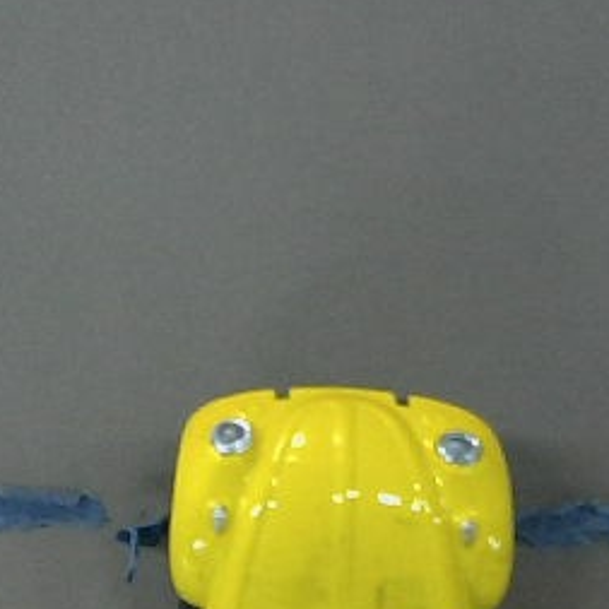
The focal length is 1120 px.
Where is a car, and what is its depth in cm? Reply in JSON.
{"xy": [340, 530], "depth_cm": 14.4}
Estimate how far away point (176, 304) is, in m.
0.192
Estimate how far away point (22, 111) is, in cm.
19.5
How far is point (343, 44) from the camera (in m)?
0.192
